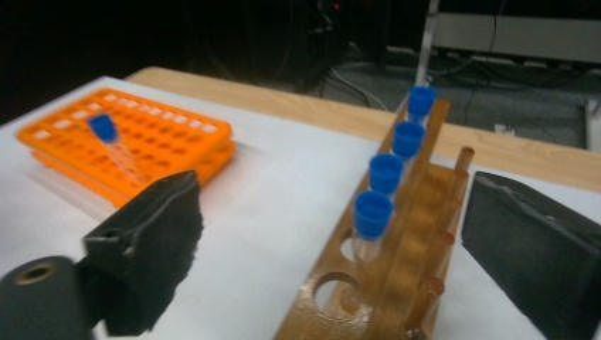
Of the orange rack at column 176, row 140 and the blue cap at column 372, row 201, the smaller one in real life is the blue cap.
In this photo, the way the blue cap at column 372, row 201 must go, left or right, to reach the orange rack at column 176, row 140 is left.
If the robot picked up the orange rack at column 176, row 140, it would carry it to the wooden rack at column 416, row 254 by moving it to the right in the frame.
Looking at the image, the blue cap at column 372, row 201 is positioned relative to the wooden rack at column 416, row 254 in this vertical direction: up.
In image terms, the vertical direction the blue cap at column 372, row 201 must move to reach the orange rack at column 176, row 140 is up.
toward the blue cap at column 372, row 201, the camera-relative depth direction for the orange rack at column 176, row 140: closer
